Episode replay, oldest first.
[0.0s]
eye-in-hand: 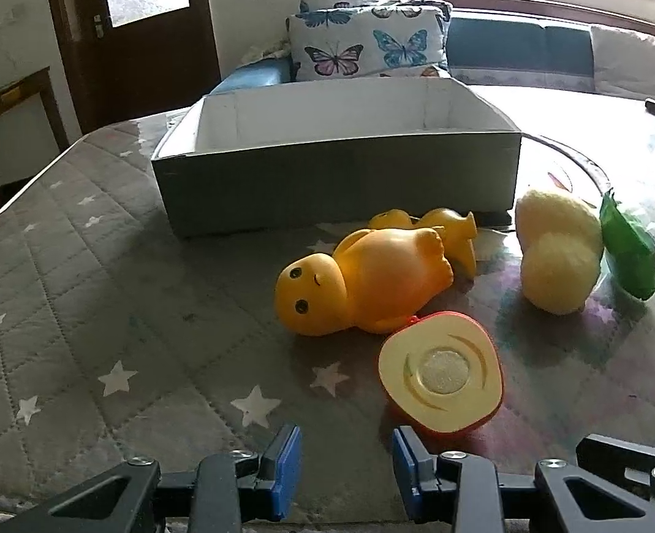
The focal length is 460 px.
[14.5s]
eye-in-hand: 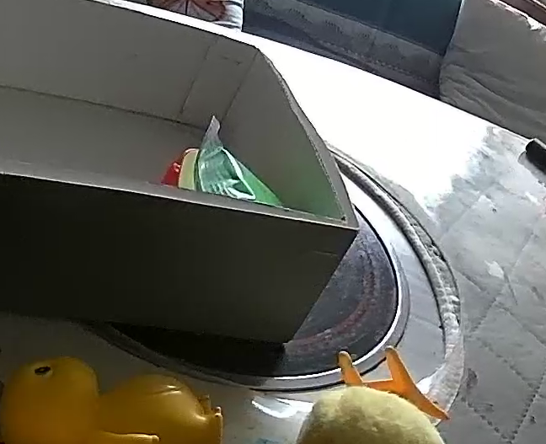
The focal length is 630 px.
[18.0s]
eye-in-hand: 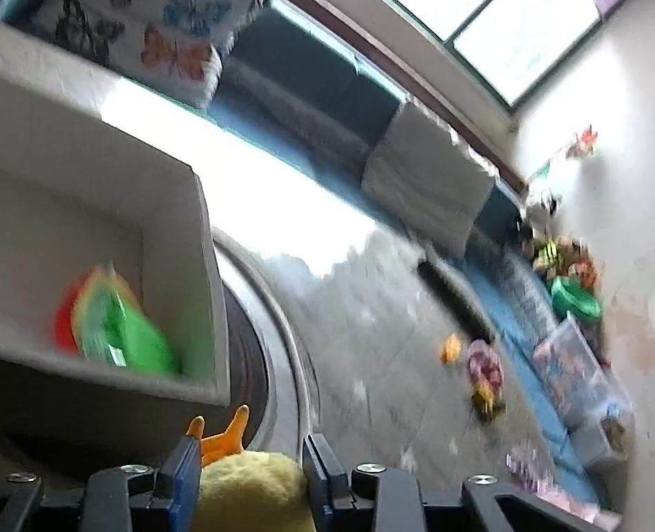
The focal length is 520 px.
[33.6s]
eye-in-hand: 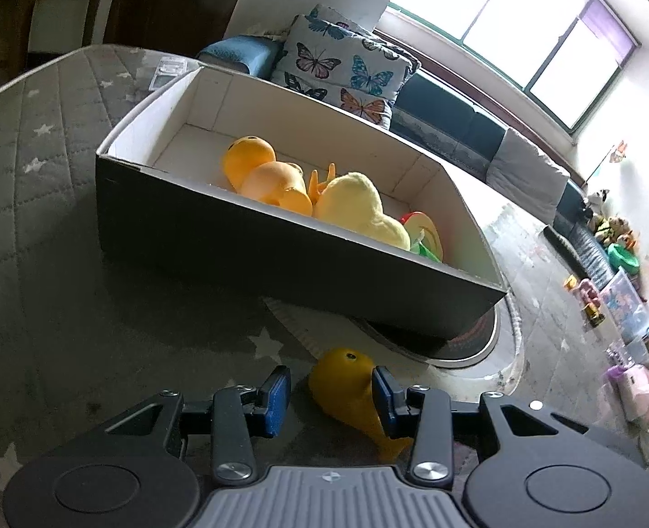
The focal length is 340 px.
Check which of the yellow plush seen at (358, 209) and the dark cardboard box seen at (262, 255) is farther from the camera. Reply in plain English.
Between the yellow plush seen at (358, 209) and the dark cardboard box seen at (262, 255), the object deeper in the scene is the yellow plush.
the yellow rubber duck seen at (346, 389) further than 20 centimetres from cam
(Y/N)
N
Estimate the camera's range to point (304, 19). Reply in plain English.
By my estimate, point (304, 19) is 129.2 centimetres from the camera.
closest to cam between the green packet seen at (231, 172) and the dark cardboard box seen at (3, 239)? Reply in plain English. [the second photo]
Of the green packet seen at (231, 172) and the dark cardboard box seen at (3, 239), the camera is closer to the dark cardboard box.
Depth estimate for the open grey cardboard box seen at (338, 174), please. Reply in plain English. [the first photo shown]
The camera's distance to the open grey cardboard box seen at (338, 174) comes out to 32.8 centimetres.
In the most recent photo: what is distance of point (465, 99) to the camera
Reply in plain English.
Measured from the camera, point (465, 99) is 169.8 centimetres away.
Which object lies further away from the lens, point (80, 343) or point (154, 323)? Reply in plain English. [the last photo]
Comparing point (154, 323) and point (80, 343), the more distant object is point (154, 323).
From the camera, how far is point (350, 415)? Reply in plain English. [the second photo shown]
Point (350, 415) is at a depth of 17.9 centimetres.
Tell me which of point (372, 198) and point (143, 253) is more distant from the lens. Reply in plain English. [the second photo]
Ranking point (372, 198) and point (143, 253) by depth, the farther comes out as point (372, 198).
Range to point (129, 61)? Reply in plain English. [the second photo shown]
By my estimate, point (129, 61) is 37.4 centimetres from the camera.
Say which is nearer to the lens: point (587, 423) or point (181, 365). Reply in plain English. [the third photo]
When point (587, 423) and point (181, 365) are compared by distance to the camera, the closer is point (181, 365).
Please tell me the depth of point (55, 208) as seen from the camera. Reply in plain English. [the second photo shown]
Measured from the camera, point (55, 208) is 20.6 centimetres away.
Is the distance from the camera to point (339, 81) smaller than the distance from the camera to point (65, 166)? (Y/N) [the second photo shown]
N
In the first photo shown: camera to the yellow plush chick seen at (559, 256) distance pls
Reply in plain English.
In camera coordinates, the yellow plush chick seen at (559, 256) has a depth of 21.3 centimetres.
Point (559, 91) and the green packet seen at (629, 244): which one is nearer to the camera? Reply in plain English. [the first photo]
Looking at point (559, 91) and the green packet seen at (629, 244), the camera sits closer to the green packet seen at (629, 244).
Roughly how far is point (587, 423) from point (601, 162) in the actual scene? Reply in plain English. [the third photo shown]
The distance from point (587, 423) to point (601, 162) is 137.7 centimetres.
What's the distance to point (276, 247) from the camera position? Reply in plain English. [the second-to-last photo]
The depth at point (276, 247) is 49.3 centimetres.
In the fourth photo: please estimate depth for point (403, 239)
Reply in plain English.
Point (403, 239) appears at a camera distance of 23.0 centimetres.
